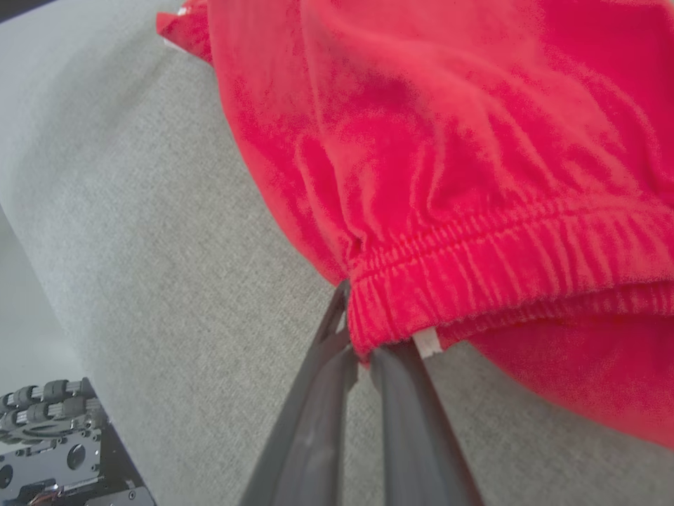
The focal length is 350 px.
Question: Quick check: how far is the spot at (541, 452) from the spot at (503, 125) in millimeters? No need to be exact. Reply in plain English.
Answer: Around 84 millimetres, point to point.

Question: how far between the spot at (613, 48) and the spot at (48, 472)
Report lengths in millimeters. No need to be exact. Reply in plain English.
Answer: Somewhere around 544 millimetres.

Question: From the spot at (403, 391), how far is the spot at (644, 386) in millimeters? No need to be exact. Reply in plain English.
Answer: About 61 millimetres, straight-line.

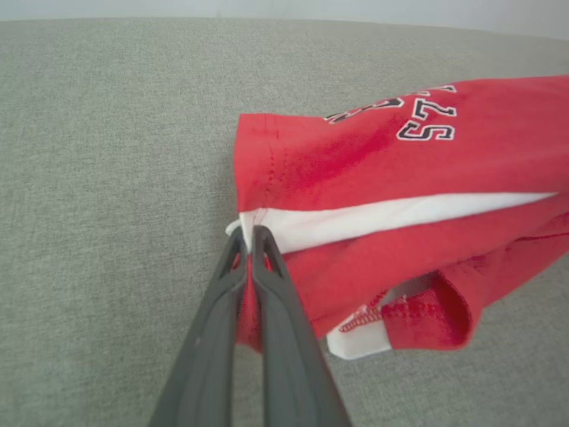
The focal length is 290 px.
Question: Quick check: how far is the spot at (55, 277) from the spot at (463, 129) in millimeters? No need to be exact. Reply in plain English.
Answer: Around 177 millimetres, point to point.

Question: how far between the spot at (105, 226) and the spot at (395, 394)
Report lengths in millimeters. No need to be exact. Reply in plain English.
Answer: Somewhere around 134 millimetres.

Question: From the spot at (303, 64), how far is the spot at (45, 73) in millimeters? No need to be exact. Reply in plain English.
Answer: About 177 millimetres, straight-line.

